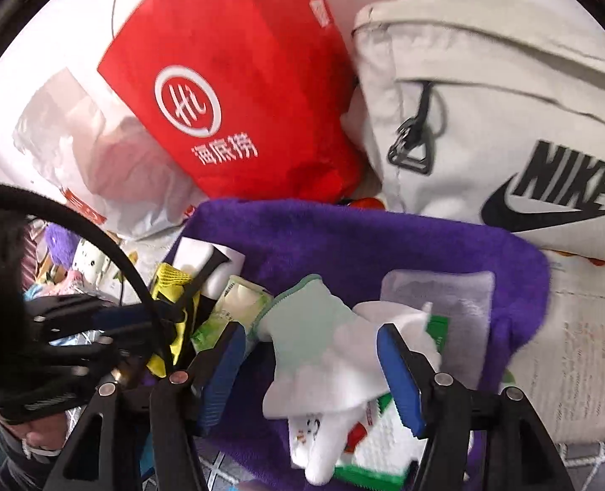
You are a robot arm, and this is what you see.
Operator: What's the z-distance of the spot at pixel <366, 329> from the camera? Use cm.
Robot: about 14.5 cm
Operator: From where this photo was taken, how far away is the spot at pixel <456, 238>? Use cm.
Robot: about 16.1 cm
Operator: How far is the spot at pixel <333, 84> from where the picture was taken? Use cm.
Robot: about 19.2 cm
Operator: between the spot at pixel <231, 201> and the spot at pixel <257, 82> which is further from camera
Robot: the spot at pixel <231, 201>
